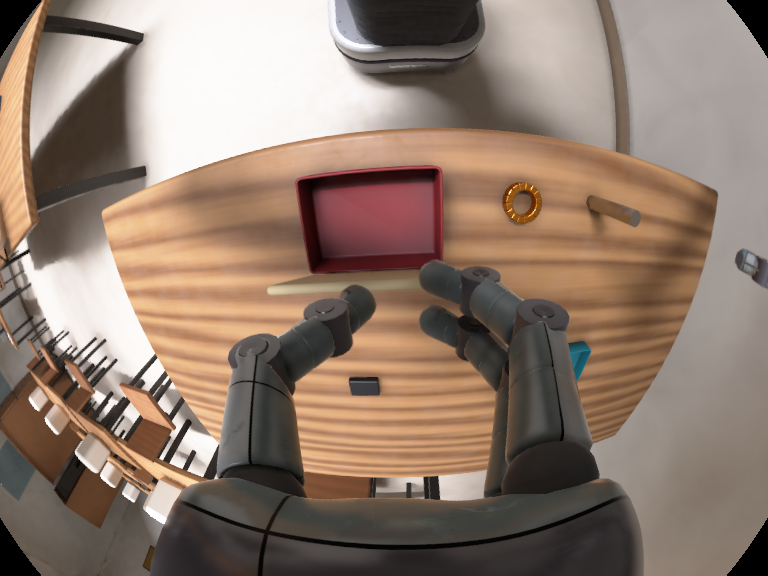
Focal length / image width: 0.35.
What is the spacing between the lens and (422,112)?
0.848 m

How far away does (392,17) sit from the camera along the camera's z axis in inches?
15.28

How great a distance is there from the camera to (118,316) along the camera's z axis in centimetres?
140.3

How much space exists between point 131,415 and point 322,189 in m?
4.363

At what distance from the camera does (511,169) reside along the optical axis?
276mm

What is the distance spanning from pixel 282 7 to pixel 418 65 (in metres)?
0.677

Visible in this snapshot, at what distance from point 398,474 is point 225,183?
76.0 centimetres

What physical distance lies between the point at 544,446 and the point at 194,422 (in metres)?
2.963

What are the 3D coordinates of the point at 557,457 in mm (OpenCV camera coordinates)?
(29, 28, 32)

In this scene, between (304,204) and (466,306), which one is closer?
(466,306)

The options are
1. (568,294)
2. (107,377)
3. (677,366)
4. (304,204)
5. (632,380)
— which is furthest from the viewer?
(107,377)

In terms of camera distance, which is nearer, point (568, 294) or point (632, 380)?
point (568, 294)

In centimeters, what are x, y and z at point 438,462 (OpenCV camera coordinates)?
(13.8, 44.1, 57.3)

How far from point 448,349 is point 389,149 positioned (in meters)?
0.293

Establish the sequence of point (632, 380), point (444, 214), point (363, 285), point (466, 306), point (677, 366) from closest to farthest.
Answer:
point (466, 306)
point (363, 285)
point (444, 214)
point (632, 380)
point (677, 366)

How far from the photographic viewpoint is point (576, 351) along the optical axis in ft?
1.194

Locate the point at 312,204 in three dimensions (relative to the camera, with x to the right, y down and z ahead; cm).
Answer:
(-8.5, -9.9, 30.3)

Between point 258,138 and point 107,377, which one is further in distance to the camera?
point 107,377

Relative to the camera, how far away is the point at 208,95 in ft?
2.597

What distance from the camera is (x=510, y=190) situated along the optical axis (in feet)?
0.904

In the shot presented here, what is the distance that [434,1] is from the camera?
1.022ft

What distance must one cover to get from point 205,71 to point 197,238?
110.5 centimetres

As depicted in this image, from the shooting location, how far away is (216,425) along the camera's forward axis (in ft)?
1.859
